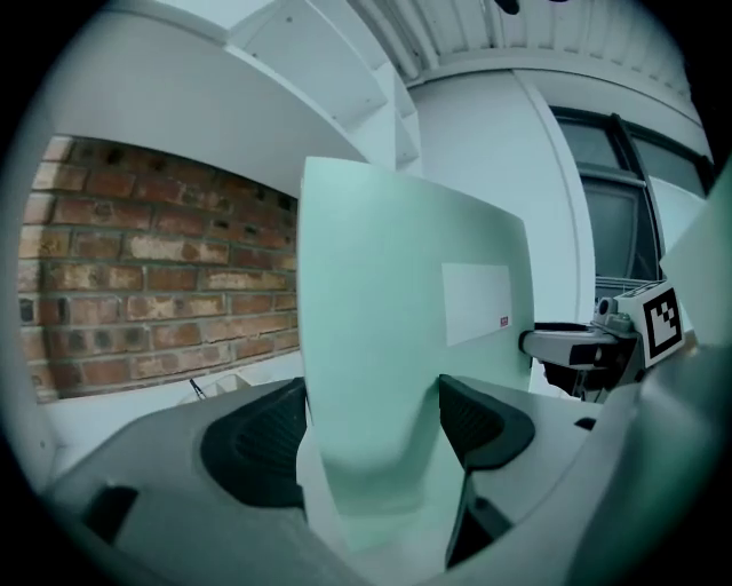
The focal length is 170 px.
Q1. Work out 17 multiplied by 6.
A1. 102

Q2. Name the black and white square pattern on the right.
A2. A fiducial marker

Q3. does the spot at pixel column 316, row 305 exceed 0.2 m in distance from the camera
Answer yes or no.
A3. No

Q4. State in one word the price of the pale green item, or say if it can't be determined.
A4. Unknown

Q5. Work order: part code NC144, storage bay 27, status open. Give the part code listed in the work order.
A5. NC144

Q6. Estimate how far from the lens the box at column 389, row 285 is.
A6. 0.080 m

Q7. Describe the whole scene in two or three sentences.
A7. A gripper with black-padded fingers holds a large, flat, pale green item with a white label on it. Behind it are white shelving and an exposed brick wall, with a dark-framed window on the right. Another gripper, with a black and white marker attached, reaches in from the right.

